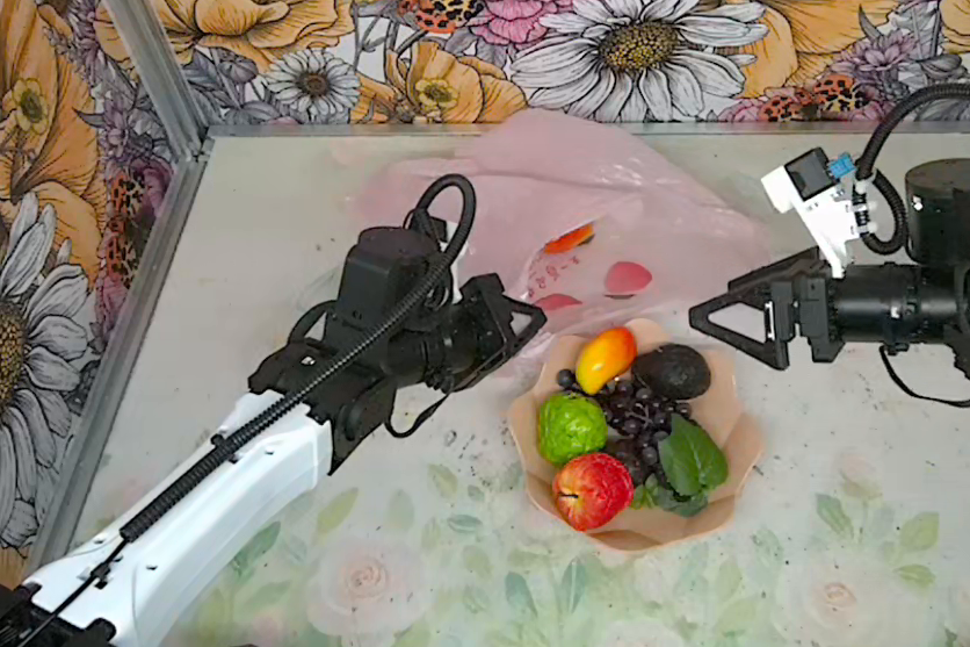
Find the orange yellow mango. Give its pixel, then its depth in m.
(606, 356), 0.920 m
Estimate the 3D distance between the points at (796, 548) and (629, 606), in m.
0.175
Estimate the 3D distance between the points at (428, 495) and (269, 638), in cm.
19.0
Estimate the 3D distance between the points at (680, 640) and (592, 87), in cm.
71.7
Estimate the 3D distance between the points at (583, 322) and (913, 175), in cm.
46.8
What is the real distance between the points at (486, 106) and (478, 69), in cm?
7.0
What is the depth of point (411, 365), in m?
0.674
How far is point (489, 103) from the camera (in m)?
1.262
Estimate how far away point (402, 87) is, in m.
1.238
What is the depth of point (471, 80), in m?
1.231
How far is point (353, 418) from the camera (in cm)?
59.5
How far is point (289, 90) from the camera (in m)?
1.242
